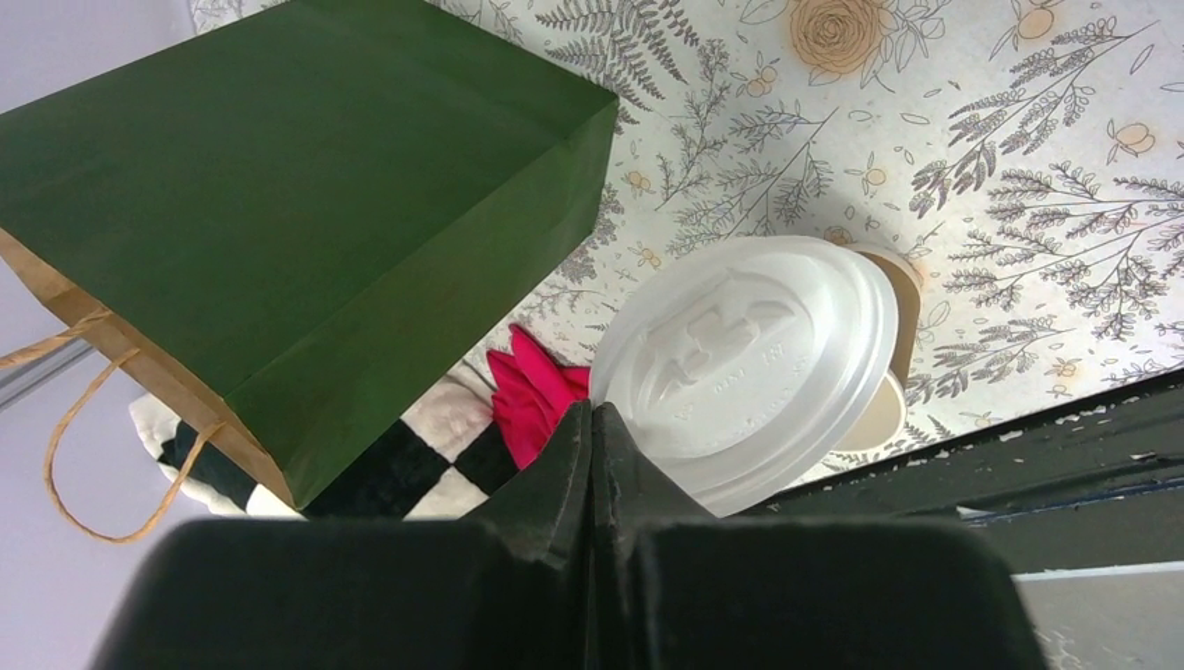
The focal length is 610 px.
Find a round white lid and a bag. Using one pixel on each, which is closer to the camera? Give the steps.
Round white lid: pixel (750, 341), depth: about 16.3 cm
Bag: pixel (323, 177), depth: about 28.1 cm
Comparison: 16.3 < 28.1
Answer: round white lid
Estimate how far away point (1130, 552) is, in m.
0.37
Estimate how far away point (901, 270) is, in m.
0.33
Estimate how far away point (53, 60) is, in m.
0.52
